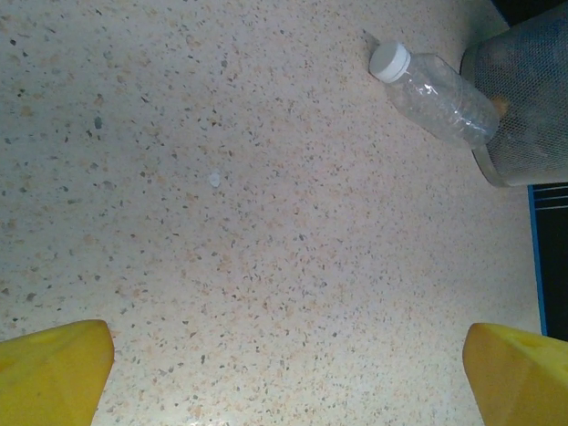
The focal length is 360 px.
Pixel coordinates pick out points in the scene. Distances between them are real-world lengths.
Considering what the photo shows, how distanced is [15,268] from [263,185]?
131 millimetres

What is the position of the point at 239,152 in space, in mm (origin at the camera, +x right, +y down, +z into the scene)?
(-26, -35, 209)

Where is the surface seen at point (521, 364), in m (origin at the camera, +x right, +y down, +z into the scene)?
(0.049, 0.031, 0.072)

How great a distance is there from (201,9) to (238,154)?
8.5cm

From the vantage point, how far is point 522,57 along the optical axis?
0.42 metres

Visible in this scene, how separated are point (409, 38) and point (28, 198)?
0.38 m

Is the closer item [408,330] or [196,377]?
[196,377]

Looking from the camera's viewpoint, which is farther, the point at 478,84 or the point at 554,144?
the point at 478,84

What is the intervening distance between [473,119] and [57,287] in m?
0.37

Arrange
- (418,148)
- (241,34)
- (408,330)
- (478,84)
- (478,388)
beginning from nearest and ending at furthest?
(478,388), (241,34), (408,330), (418,148), (478,84)

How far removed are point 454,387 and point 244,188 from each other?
1.032 ft

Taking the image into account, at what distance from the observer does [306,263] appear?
0.778 ft

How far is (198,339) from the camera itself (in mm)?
179

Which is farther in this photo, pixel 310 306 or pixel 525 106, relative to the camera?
pixel 525 106

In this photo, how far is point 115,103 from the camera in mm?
163

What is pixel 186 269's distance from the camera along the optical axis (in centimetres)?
17.9

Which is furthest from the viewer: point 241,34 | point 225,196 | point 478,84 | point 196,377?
point 478,84

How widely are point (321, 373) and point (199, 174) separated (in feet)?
0.50

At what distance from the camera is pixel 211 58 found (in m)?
0.20

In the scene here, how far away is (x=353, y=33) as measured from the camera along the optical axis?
30.6cm

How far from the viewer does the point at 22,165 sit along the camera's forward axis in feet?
0.45

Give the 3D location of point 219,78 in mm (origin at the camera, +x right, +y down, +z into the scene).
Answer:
(-38, -78, 205)

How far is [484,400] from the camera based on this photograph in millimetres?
85
